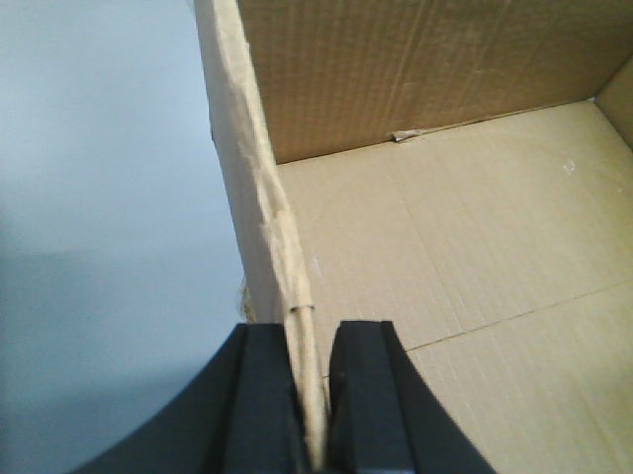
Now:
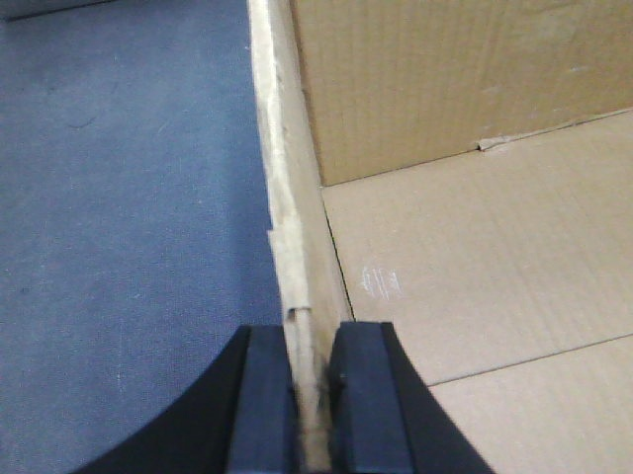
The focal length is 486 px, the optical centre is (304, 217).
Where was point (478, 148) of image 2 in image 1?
[393, 139]
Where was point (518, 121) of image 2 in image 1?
[430, 113]
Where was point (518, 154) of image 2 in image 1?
[428, 144]
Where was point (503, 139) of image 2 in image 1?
[416, 132]
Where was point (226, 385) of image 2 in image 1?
on the gripper
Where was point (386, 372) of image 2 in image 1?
on the gripper
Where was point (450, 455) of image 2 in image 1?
on the gripper
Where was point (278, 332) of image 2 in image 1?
on the gripper
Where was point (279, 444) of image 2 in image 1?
on the gripper
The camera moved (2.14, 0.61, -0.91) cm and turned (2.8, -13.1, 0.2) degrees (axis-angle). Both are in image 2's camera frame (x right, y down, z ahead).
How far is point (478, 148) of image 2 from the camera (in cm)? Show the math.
In image 1: (393, 139)
Lens distortion: small
With the camera's turn undone = (393, 139) rotated by (-2.8, 13.1, -0.2) degrees = (514, 158)
Disparity in x = 514 − 478 = 36 px
Pixels from centre = 514 − 304 = 210 px
Depth = (focal length × move right − pixels from centre × move ahead) ÷ disparity = (486 × 2.14 − 210 × (-0.91)) ÷ 36 = (1040.04 − (-191.1)) ÷ 36 = 1231.14 ÷ 36 = 34.2 cm
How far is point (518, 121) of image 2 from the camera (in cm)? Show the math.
In image 1: (430, 113)
Lens distortion: small
With the camera's turn undone = (430, 113) rotated by (-2.8, 13.1, -0.2) degrees = (556, 129)
Disparity in x = 556 − 518 = 38 px
Pixels from centre = 556 − 304 = 252 px
Depth = (focal length × move right − pixels from centre × move ahead) ÷ disparity = (486 × 2.14 − 252 × (-0.91)) ÷ 38 = (1040.04 − (-229.32)) ÷ 38 = 1269.36 ÷ 38 = 33.4 cm
